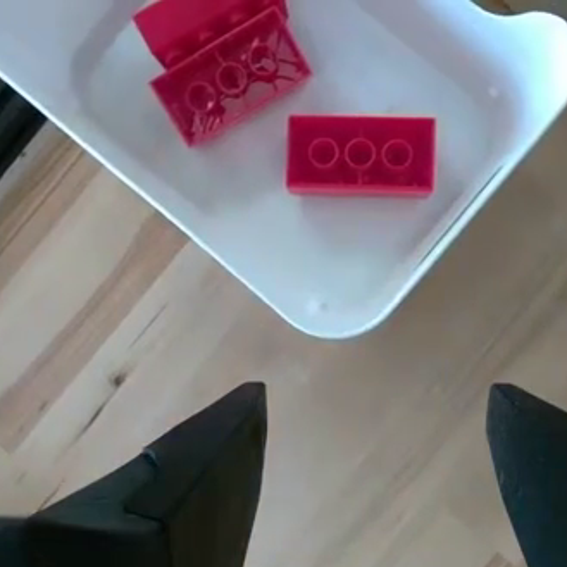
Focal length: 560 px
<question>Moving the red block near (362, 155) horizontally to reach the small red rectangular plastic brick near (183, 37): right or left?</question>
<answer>Left</answer>
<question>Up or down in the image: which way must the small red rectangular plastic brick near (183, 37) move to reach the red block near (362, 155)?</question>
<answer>Down</answer>
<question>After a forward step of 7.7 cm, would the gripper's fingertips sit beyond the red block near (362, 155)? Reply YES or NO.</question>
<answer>NO</answer>
